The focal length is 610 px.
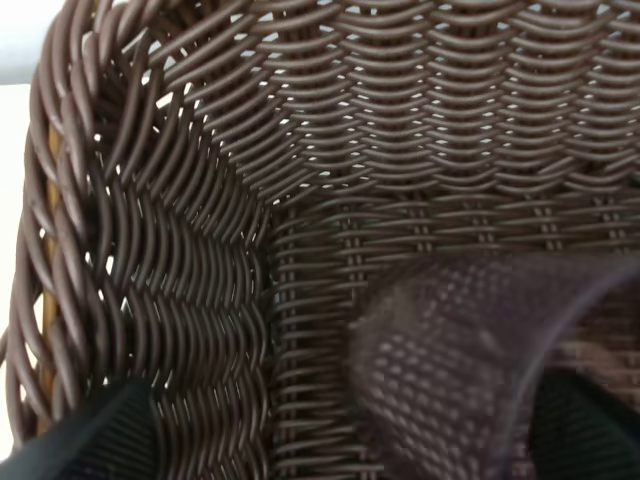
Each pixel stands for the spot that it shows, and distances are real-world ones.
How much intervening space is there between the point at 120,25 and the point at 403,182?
109 millimetres

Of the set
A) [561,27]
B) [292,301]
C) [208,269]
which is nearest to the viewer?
[561,27]

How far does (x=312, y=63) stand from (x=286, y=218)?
0.070 m

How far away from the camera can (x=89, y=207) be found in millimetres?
131

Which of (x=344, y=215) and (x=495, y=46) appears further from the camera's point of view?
(x=344, y=215)

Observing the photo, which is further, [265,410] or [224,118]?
[265,410]

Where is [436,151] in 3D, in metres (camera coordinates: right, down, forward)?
(0.038, -0.028, 0.196)

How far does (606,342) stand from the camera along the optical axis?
0.193 metres

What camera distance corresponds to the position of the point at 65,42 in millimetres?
133

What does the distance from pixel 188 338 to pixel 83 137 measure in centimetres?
5.9

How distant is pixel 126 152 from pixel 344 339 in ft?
0.316

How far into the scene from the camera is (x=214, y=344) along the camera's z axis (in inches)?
6.88

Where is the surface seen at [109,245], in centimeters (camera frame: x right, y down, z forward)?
(-4.6, 0.2, 13.4)

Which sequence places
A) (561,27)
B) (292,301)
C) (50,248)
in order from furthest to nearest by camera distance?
(292,301) → (561,27) → (50,248)

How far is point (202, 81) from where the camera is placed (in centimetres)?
15.7

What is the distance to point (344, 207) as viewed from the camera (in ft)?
0.705

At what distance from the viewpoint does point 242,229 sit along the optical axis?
20.0 cm

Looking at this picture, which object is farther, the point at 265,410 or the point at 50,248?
the point at 265,410

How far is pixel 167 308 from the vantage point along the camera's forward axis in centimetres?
15.3

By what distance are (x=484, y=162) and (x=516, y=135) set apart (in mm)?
14

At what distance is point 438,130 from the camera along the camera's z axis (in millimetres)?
189

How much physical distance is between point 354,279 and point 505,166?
0.063 meters

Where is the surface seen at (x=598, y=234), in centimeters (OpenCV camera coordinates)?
(9.3, -0.1, 20.4)
